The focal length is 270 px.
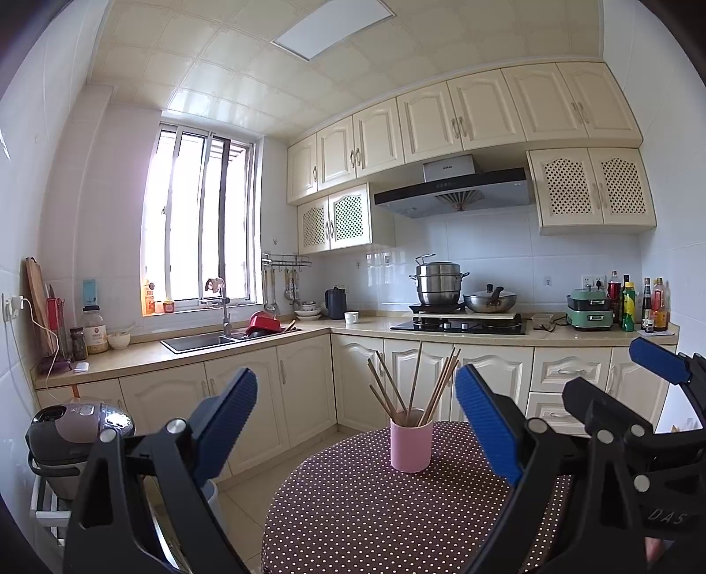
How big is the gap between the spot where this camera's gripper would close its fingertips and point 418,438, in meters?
0.394

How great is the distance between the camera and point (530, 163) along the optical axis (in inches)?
45.00

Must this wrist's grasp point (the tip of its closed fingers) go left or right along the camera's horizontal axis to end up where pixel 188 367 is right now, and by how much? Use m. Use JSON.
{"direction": "left", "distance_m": 0.744}

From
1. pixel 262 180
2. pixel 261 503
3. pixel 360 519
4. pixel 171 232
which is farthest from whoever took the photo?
pixel 262 180

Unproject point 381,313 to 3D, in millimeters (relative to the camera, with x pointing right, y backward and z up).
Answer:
(210, -2218, -146)

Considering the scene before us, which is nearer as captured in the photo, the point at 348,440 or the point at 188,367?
the point at 348,440

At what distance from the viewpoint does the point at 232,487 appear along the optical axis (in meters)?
1.088

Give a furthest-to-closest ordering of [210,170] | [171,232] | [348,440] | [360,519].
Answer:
[210,170] > [171,232] > [348,440] > [360,519]

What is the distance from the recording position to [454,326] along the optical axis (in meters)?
1.405

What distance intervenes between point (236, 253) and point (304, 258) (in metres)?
0.624

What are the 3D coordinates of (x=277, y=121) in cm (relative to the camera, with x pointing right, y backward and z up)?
(-62.4, -179.3, 139.2)

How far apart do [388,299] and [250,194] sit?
1434 mm

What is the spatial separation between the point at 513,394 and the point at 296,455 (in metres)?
1.304

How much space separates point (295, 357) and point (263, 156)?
167.1 cm

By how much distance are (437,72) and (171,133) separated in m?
1.916

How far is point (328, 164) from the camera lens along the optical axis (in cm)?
189.7

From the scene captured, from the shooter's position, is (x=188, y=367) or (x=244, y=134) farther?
(x=244, y=134)

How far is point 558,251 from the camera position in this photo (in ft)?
4.441

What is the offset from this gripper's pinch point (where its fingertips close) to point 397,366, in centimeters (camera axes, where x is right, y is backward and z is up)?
(23.8, -135.0, -36.2)

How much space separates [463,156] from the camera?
4.340ft

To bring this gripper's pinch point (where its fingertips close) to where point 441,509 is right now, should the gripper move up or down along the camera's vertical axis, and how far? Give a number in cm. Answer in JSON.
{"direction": "down", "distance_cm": 31.1}

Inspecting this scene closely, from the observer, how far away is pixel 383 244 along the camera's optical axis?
6.447 ft

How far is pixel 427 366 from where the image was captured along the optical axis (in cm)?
136.5

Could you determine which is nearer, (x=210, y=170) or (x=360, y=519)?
(x=360, y=519)

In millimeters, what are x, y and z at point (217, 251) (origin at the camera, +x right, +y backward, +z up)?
(-1020, -1821, 325)

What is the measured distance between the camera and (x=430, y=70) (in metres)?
1.223

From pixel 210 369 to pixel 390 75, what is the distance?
198.2 centimetres
